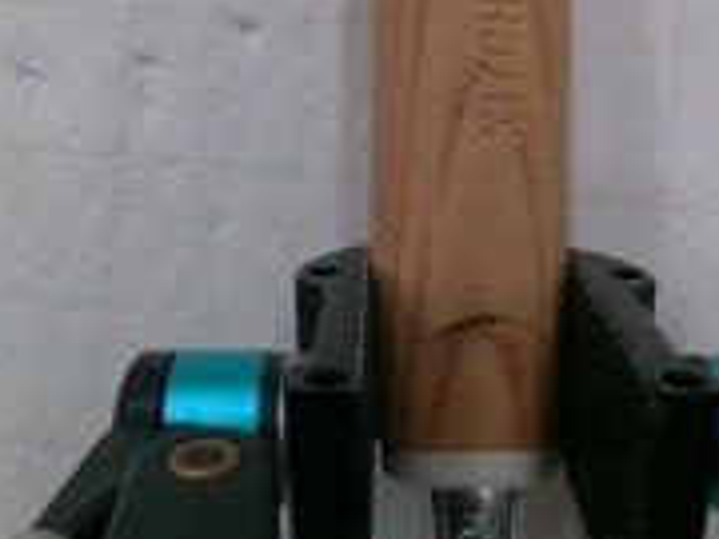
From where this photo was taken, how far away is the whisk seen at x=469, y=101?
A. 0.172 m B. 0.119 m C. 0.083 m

C

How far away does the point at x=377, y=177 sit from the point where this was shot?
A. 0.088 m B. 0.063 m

A

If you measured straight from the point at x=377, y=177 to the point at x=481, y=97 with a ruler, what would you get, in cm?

1.3 cm

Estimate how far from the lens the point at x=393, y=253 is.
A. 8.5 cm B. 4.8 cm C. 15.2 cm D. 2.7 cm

A

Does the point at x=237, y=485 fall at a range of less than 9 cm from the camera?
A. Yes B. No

A

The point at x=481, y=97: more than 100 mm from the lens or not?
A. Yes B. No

B

